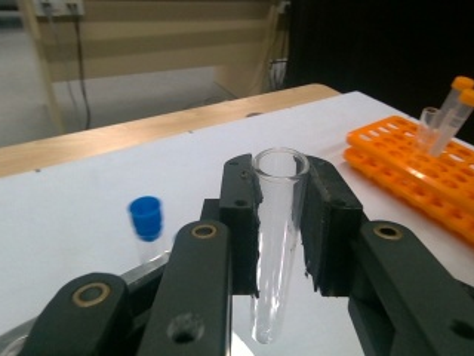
### Tell me if the blue cap would slide into a 3 cm opening without touching the sides. Answer yes or no.
Yes.

### I need to know which is nearer the camera, the blue cap or the tube near (x=280, y=165).
The tube.

### What's the biggest dimension of the blue cap?
~2.3 cm.

